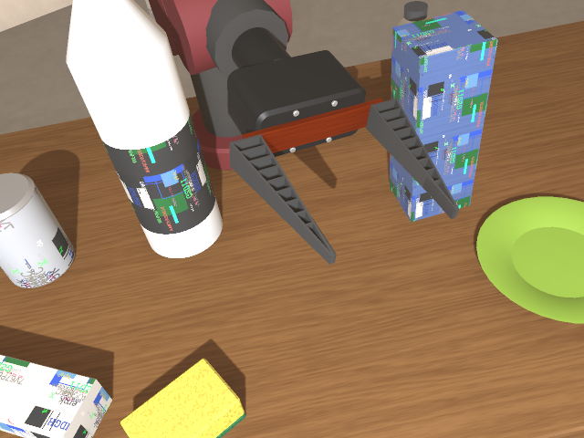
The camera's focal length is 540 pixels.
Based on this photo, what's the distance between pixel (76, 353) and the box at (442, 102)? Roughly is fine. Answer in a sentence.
I'd say 42 cm.
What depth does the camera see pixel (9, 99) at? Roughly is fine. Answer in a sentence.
It's 210 cm away.
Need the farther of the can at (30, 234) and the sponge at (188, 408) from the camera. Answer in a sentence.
The can lies farther out.
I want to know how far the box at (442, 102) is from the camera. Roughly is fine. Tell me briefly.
Estimated at 50 cm.
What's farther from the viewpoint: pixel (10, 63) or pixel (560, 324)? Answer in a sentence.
Pixel (10, 63) is the more distant one.
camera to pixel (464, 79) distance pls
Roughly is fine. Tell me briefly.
49 cm.
